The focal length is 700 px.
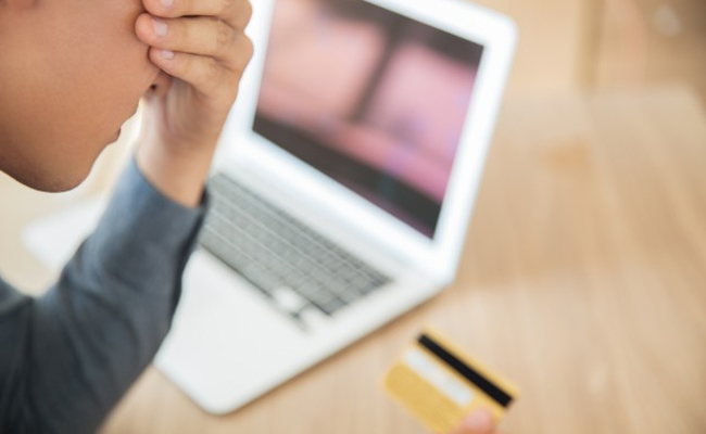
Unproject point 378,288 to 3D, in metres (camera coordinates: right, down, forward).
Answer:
(0.03, 0.08, 0.79)

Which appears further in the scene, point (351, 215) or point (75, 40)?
point (351, 215)

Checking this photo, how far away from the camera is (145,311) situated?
0.65m

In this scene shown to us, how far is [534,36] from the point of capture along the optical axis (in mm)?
2498

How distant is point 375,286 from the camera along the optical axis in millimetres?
792

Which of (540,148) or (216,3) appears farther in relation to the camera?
(540,148)

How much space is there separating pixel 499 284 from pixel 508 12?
1.97m

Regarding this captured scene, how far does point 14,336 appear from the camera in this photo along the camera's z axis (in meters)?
0.66

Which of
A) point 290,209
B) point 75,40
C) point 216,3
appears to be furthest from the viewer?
point 290,209

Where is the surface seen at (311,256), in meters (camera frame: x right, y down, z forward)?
(-0.05, 0.05, 0.82)

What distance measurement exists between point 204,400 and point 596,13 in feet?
8.07

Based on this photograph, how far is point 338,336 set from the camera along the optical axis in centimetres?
73

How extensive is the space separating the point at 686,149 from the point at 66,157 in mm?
907

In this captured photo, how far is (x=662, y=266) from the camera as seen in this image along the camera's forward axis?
33.5 inches

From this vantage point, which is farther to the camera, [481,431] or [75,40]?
[481,431]

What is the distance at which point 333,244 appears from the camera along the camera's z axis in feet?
2.76

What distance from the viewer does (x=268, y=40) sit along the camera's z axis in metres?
0.92

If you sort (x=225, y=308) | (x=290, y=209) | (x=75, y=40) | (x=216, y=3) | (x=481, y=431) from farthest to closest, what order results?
(x=290, y=209), (x=225, y=308), (x=481, y=431), (x=216, y=3), (x=75, y=40)

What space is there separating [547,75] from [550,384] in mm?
1827

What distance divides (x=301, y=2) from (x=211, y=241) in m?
0.32

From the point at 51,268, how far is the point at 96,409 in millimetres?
239

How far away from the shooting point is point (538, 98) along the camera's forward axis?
1134 millimetres

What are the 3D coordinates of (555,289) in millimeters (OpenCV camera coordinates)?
(237, 84, 813)
